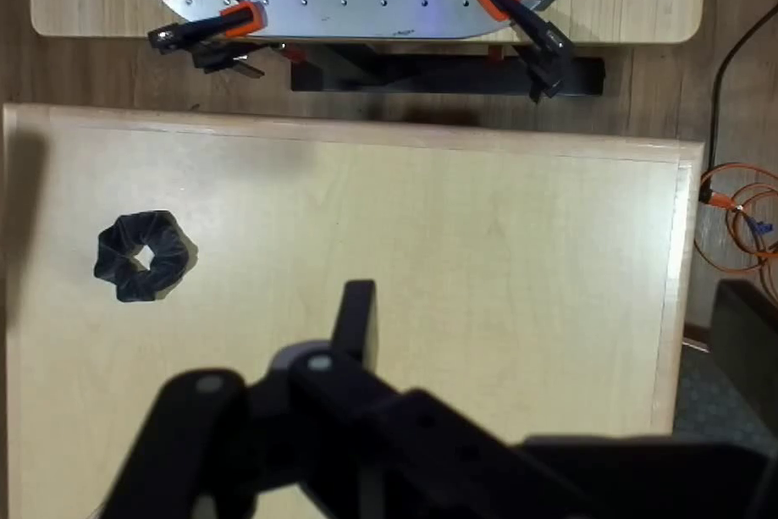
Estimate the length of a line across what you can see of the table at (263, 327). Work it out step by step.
Actual size ≈ 74.9 cm
Edges: (8, 327), (681, 327)
Size in the image = 681 - 8 = 673 px
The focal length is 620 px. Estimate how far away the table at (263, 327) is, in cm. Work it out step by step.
Depth = focal length × actual size / size in the image = 620 × 74.9 / 673 = 69.0 cm
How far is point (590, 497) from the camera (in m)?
0.076
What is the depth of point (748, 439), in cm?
93.6
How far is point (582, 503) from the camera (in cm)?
7.3
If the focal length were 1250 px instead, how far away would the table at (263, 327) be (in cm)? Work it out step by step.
Depth = focal length × actual size / size in the image = 1250 × 74.9 / 673 = 139.1 cm
